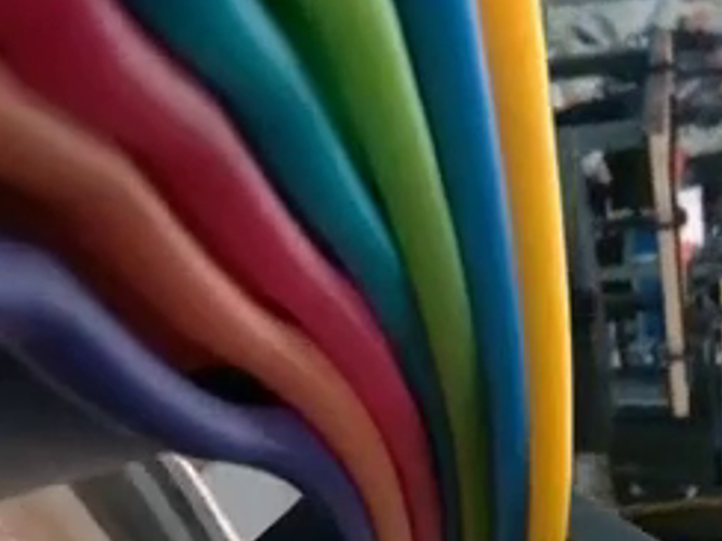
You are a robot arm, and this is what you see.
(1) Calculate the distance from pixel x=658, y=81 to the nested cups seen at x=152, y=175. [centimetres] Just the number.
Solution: 380.4
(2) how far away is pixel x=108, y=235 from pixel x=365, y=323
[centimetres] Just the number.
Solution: 2.1
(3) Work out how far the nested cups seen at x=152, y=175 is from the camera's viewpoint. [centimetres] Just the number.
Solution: 6.1
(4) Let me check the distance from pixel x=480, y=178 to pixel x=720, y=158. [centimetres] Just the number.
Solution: 397.7
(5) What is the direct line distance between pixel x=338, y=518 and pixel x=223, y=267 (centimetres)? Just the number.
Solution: 2.7
